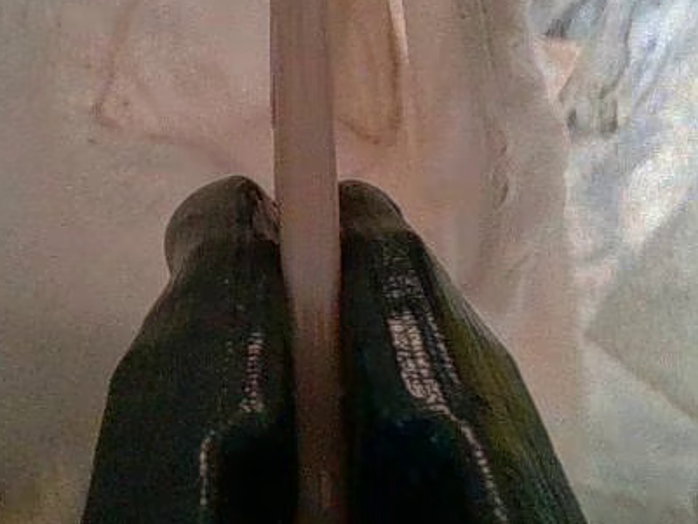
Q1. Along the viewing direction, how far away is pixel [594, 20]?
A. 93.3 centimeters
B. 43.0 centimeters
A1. A

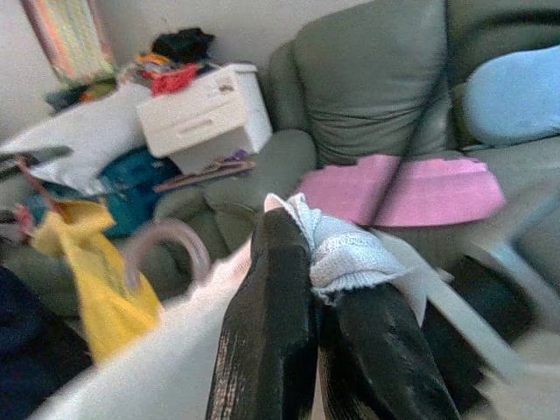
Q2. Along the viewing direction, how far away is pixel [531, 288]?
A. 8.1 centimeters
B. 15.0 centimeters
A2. B

